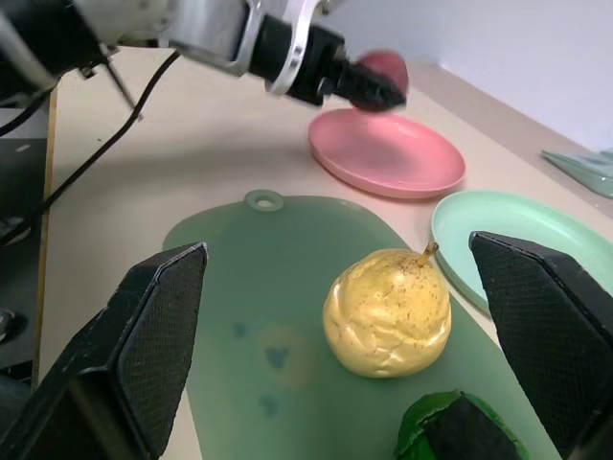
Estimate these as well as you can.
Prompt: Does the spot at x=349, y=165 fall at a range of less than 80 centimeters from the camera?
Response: yes

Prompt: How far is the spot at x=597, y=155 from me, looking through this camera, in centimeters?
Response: about 57.6 centimeters

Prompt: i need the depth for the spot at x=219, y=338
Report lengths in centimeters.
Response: about 24.0 centimeters

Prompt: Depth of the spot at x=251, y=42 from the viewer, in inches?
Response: about 10.7 inches

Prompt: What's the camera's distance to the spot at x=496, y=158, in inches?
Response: about 20.2 inches

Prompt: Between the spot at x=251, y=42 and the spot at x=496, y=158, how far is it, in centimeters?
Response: about 39.0 centimeters

